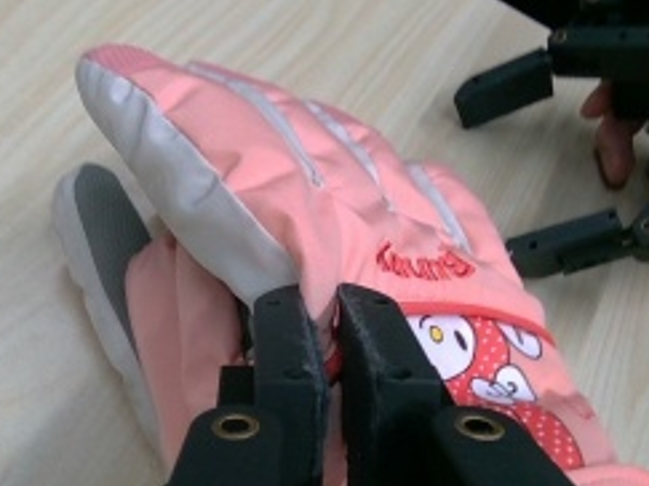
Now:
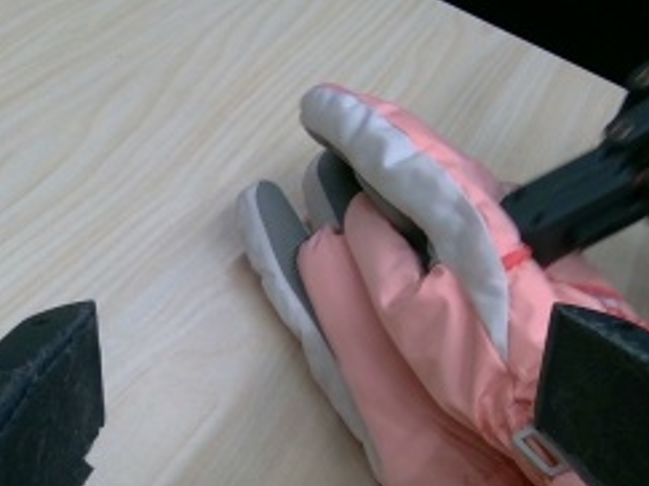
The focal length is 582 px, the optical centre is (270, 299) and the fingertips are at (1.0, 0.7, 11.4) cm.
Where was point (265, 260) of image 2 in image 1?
[86, 274]
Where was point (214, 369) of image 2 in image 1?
[13, 421]
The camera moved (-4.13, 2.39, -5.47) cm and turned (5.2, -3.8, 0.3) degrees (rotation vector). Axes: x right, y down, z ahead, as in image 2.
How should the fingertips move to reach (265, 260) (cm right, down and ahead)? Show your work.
Match in image 1: (86, 274)
Lens distortion: small
Corrected for the turn = (86, 274) rotated by (-5.2, 3.8, -0.3) degrees = (128, 328)
Disparity in x = 128 - 265 = -137 px
Pixels from centre = 128 - 270 = -142 px
Depth = (focal length * move right - pixels from centre * move ahead) / disparity = (582 * (-4.13) - (-142) * (-5.47)) / (-137) = (-2403.66 - 776.74) / (-137) = -3180.4 / (-137) = 23.2 cm
Right of the camera = (x - centre x) * depth / focal length = (265 - 270) * 23.2 / 582 = -0.2 cm
Down from the camera = (y - centre y) * depth / focal length = (260 - 299) * 23.2 / 582 = -1.6 cm
From the fingertips = (right, down, depth) - fingertips = (-0.2, -1.6, 23.2) - (1.0, 0.7, 11.4) = (-1.2, -2.3, 11.8) cm
Between the fingers? no
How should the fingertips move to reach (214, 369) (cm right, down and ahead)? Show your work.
Match in image 1: (13, 421)
Lens distortion: small
Corrected for the turn = (13, 421) rotated by (-5.2, 3.8, -0.3) degrees = (53, 475)
Disparity in x = 53 - 214 = -161 px
Pixels from centre = 53 - 270 = -217 px
Depth = (focal length * move right - pixels from centre * move ahead) / disparity = (582 * (-4.13) - (-217) * (-5.47)) / (-161) = (-2403.66 - 1186.99) / (-161) = -3590.65 / (-161) = 22.3 cm
Right of the camera = (x - centre x) * depth / focal length = (214 - 270) * 22.3 / 582 = -2.1 cm
Down from the camera = (y - centre y) * depth / focal length = (369 - 299) * 22.3 / 582 = 2.7 cm
From the fingertips = (right, down, depth) - fingertips = (-2.1, 2.7, 22.3) - (1.0, 0.7, 11.4) = (-3.1, 2.0, 10.9) cm
Between the fingers? no
